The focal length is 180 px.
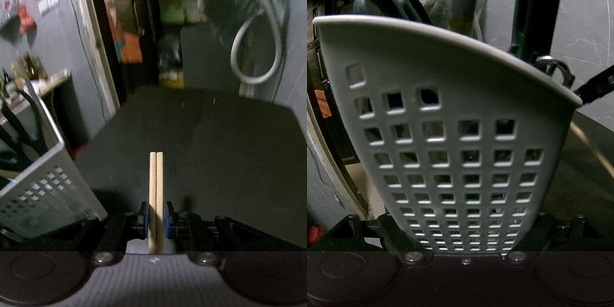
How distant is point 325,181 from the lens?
740 mm

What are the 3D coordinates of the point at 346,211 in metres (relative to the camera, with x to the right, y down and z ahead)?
(-0.706, 0.344, 0.881)

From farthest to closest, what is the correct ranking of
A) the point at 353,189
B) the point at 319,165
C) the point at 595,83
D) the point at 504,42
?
the point at 353,189 > the point at 319,165 > the point at 504,42 > the point at 595,83

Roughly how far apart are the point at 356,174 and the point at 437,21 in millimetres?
1414

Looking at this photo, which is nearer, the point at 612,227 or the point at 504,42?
the point at 612,227

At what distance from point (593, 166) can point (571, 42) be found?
0.339 meters

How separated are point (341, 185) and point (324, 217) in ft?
0.948

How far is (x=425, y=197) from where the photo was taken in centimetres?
6.7

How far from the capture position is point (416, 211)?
2.70 inches

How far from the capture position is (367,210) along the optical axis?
3.538ft

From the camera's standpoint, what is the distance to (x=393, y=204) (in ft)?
0.223

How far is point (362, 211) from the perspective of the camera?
0.964 m

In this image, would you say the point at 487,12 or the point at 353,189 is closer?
the point at 487,12

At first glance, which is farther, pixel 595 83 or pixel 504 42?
pixel 504 42

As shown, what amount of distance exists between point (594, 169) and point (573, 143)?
0.069m

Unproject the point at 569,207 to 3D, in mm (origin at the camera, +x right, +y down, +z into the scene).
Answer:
(122, 60, 163)

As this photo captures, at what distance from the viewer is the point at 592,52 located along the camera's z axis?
0.926 ft

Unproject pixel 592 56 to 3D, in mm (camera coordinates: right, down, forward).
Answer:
(310, -240, 288)

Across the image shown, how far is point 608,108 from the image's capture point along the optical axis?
0.300 metres

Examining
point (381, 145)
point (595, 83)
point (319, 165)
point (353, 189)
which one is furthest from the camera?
point (353, 189)

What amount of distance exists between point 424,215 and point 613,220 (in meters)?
0.208

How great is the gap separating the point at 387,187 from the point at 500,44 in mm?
706

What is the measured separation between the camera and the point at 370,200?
1147 mm
